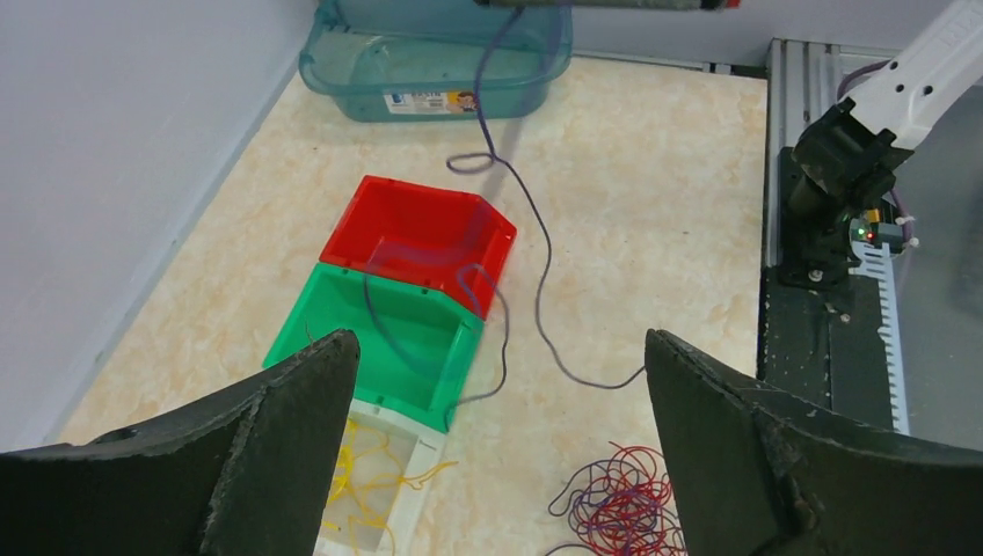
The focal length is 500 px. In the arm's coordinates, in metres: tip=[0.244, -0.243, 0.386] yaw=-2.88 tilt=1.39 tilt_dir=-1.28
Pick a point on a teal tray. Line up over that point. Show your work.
Teal tray: at (414, 387)
Spot straight below the gripper: (559, 495)
Offset right in the image ≈ -0.145 m
Offset up in the image ≈ 0.106 m
Image right, in the arm's axes = (cos(yaw), sin(yaw)) = (cos(-2.88), sin(-2.88)) = (-0.966, -0.259)
Image up, in the arm's axes = (-sin(yaw), cos(yaw)) = (0.259, -0.966)
Move = offset right * image right + offset up * image up = -0.145 * (-0.966, -0.259) + 0.106 * (0.259, -0.966) = (0.168, -0.065) m
New position = tip + move = (0.244, -0.243) + (0.168, -0.065) = (0.412, -0.308) m
Distance to move = sqrt(0.168^2 + (-0.065)^2) = 0.180 m
Lined up already (within 0.02 m)? 0.180 >= 0.02, so no
